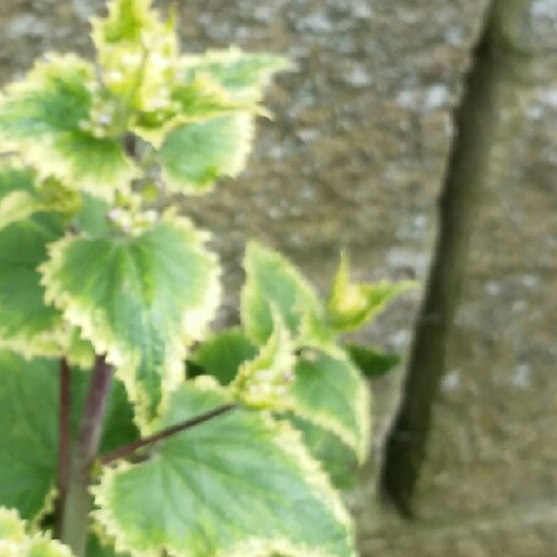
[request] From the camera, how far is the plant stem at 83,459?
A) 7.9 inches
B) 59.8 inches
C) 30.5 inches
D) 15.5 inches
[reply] C
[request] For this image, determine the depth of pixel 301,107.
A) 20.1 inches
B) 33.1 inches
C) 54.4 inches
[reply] B
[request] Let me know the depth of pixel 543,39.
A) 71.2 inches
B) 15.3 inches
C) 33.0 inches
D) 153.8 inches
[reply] C
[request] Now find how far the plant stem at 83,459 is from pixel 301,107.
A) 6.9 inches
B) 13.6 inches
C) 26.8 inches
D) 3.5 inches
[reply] A
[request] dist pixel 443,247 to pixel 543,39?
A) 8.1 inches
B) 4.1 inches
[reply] B
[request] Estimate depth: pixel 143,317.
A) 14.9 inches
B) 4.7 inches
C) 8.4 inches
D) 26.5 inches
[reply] D
